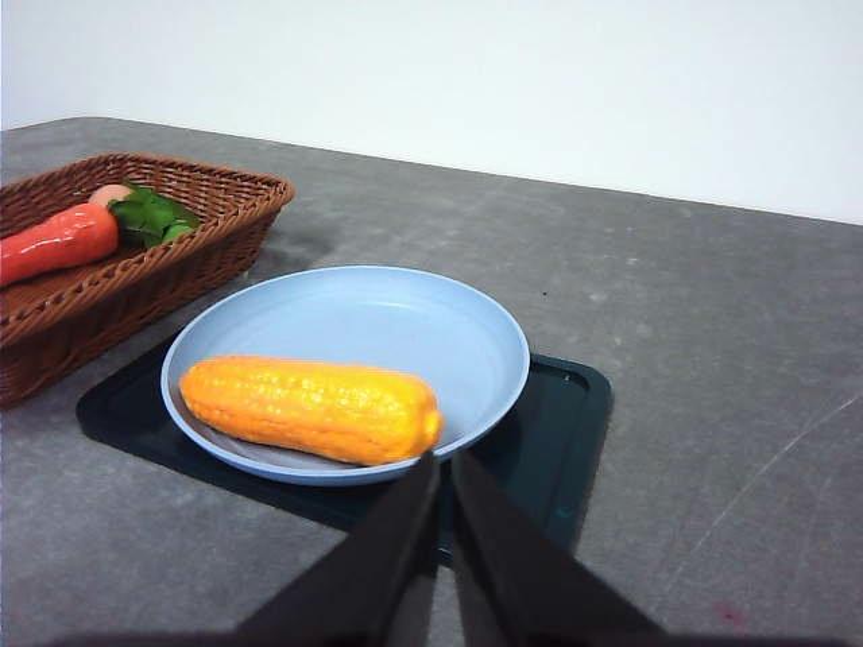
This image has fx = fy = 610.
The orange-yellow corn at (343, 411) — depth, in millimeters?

Roughly 274 millimeters from the viewpoint.

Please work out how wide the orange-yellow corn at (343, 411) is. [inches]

Something like 1.7 inches.

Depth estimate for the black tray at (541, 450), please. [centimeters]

About 31.5 centimeters from the camera.

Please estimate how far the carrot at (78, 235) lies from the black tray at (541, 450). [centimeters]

Approximately 36.0 centimeters.

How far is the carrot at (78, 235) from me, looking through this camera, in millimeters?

That's 439 millimeters.

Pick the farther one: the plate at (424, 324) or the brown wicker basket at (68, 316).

The plate.

